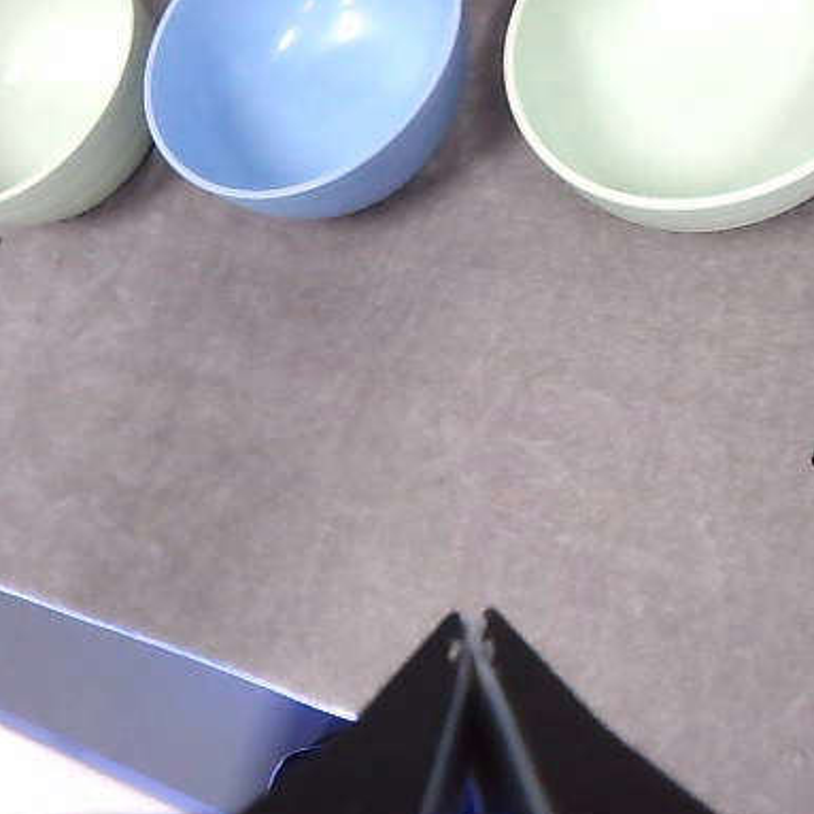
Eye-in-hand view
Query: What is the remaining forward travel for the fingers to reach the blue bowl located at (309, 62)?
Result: ~13.7 in
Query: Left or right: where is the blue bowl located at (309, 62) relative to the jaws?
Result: left
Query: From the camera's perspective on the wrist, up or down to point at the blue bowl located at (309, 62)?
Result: up
